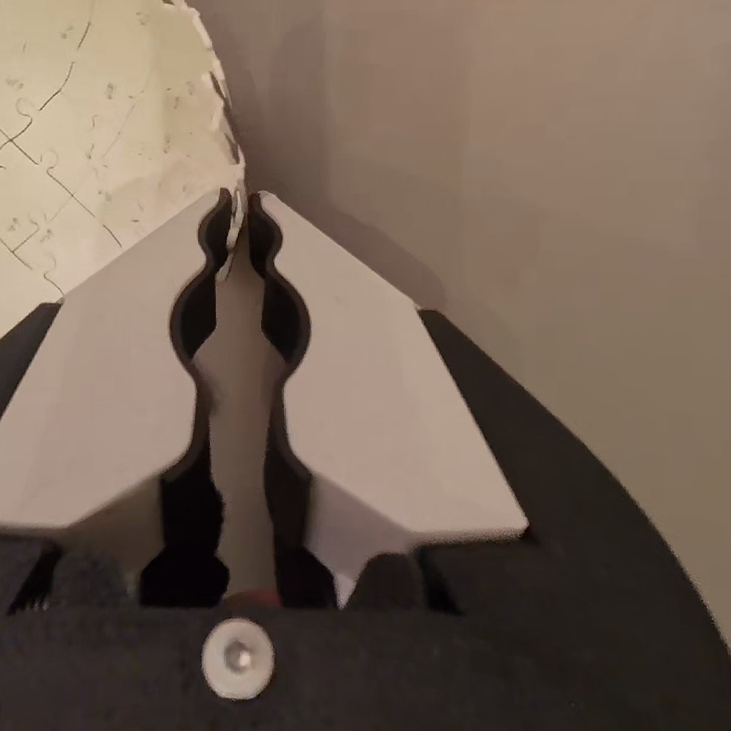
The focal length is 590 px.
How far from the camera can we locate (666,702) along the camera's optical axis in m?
0.064

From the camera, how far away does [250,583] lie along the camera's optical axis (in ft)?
0.530

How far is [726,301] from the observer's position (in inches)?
4.63

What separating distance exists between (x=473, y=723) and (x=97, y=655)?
0.031 metres

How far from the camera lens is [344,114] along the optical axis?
0.488 ft

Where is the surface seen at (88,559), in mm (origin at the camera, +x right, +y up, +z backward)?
(-29, -20, -61)

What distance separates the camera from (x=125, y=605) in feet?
0.197

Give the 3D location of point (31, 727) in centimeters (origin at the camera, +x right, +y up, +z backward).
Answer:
(-2.6, -2.7, -4.7)

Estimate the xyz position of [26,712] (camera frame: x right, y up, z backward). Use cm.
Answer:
(-2.7, -2.7, -4.8)

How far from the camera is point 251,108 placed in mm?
162

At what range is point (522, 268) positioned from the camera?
5.18 inches

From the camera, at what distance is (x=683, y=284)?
4.73 inches

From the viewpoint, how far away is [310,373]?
0.085 meters
